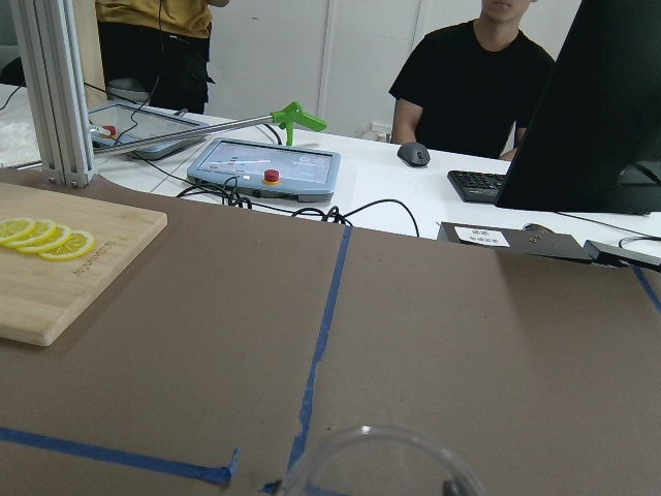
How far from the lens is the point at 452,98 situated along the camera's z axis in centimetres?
153.8

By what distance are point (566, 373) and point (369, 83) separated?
2.175m

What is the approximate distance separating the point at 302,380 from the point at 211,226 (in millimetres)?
285

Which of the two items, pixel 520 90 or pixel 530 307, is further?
pixel 520 90

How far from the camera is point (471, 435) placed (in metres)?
0.399

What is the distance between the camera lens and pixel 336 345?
1.547 feet

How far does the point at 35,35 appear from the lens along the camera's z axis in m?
0.569

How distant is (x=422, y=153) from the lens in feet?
3.936

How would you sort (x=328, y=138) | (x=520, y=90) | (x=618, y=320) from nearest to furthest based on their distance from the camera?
(x=618, y=320), (x=328, y=138), (x=520, y=90)

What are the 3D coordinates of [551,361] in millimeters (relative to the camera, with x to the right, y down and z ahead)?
(225, 118, 489)

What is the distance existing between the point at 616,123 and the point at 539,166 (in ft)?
0.365

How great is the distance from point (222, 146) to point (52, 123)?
1.561ft

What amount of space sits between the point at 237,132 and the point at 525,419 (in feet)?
3.205

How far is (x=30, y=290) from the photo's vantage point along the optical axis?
18.13 inches

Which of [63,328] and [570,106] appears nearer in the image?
[63,328]

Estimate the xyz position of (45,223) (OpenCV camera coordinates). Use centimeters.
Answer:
(-32.5, -2.6, 54.3)

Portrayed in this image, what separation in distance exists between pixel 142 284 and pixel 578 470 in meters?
0.447

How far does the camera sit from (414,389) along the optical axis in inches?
17.13

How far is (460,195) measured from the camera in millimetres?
1061

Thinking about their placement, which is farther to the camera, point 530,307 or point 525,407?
point 530,307

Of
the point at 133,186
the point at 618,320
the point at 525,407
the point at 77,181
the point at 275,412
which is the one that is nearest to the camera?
the point at 275,412

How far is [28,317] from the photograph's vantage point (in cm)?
42.9

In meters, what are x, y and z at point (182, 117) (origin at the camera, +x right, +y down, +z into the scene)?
(-0.374, -0.324, 1.197)
